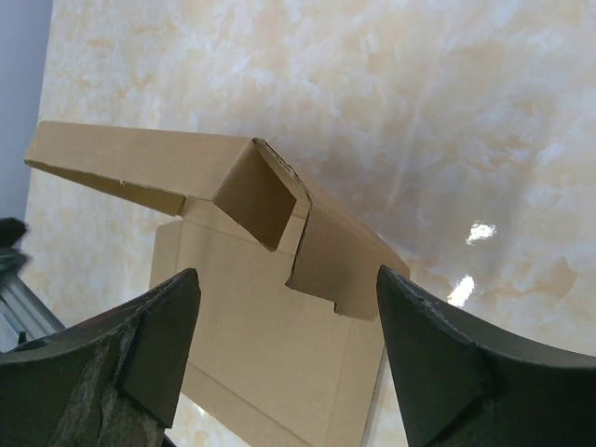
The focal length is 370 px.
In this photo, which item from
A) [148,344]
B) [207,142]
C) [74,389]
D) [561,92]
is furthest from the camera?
[561,92]

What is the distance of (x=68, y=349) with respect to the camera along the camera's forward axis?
68 millimetres

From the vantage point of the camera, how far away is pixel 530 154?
7.52 inches

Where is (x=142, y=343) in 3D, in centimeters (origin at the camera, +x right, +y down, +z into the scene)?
(-3.9, 2.9, 9.0)

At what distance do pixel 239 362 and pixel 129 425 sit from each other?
0.237 meters

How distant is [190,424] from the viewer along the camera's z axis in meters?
0.347

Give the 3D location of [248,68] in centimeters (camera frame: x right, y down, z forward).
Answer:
(-4.2, -13.3, 30.6)

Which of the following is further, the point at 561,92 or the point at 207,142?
the point at 561,92

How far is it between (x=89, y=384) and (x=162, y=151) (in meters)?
0.108

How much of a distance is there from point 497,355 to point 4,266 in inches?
10.18

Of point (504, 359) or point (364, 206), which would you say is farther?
point (364, 206)

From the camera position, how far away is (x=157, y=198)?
318 millimetres

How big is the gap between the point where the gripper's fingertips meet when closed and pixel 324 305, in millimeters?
122

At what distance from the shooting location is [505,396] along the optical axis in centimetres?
6.0

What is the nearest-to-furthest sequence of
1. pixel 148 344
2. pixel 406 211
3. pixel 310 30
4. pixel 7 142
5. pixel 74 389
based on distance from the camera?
pixel 74 389
pixel 148 344
pixel 406 211
pixel 310 30
pixel 7 142

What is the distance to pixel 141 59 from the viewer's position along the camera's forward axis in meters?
0.396

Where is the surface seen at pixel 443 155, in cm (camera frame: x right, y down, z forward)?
(8.7, -4.2, 21.6)

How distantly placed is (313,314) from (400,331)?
0.513ft

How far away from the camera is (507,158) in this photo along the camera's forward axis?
197 millimetres

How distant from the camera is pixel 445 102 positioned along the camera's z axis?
21.5 centimetres

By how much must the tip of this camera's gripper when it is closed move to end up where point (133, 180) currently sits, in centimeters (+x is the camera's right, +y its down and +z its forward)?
(-6.6, -4.0, 0.5)

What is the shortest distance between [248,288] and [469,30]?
0.237 metres

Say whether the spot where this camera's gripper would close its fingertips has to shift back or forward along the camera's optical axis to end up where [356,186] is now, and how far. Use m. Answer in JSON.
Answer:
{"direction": "forward", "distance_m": 0.100}

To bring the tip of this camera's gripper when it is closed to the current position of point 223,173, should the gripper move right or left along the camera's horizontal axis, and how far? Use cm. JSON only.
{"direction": "left", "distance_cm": 2.3}

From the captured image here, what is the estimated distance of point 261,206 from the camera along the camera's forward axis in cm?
14.3

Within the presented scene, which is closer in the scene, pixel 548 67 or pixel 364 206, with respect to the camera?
pixel 548 67

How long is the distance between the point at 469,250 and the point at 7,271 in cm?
27.4
